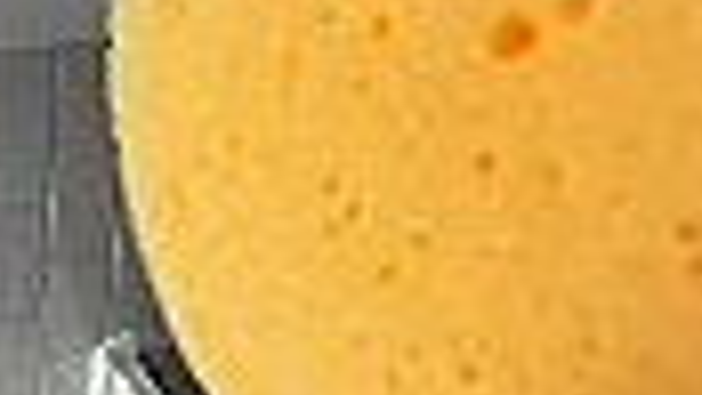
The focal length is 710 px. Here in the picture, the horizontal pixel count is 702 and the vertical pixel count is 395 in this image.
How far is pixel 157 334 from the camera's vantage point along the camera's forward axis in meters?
0.995

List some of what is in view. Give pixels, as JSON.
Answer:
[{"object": "sponge", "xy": [601, 165]}]

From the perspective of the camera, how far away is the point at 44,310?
0.885 m

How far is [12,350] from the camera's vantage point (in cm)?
88.8

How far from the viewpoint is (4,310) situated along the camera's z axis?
0.854m

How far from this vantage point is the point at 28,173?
78.2 cm

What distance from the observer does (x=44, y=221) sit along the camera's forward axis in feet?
2.700

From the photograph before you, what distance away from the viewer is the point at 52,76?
74.4 cm

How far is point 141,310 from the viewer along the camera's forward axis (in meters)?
0.974

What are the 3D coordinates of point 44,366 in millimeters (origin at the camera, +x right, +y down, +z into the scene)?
(-393, 219, 927)
